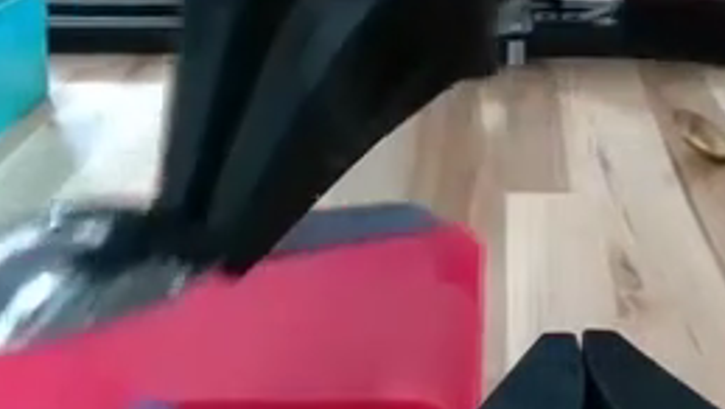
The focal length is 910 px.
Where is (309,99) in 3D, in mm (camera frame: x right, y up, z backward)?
(-9, 20, -177)

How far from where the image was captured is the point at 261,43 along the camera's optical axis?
0.621ft

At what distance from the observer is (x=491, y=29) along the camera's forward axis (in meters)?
0.20

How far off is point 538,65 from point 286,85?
45.9 centimetres

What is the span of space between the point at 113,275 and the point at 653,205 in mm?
333

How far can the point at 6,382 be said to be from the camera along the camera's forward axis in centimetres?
25.0

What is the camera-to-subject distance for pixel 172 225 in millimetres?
166

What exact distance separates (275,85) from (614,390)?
11.0 cm

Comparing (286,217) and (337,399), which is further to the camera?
(337,399)

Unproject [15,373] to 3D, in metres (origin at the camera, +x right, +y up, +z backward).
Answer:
(-0.089, -0.045, -0.253)

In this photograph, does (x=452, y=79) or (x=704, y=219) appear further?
(x=704, y=219)

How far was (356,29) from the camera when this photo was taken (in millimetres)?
177

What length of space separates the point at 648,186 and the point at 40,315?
0.36 metres

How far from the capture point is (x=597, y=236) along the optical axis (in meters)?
0.41

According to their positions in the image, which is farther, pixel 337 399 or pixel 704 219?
pixel 704 219

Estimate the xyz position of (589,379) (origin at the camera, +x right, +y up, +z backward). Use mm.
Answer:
(22, -17, -87)

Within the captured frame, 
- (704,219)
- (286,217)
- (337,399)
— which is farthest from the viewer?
(704,219)

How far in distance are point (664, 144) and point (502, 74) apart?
14.0cm

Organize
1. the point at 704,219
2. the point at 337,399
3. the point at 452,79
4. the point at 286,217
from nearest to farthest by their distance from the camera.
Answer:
1. the point at 286,217
2. the point at 452,79
3. the point at 337,399
4. the point at 704,219

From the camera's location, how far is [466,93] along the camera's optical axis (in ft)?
1.87

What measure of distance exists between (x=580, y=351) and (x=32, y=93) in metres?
0.54

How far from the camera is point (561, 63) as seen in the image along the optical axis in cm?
60.9

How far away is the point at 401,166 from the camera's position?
0.48 metres
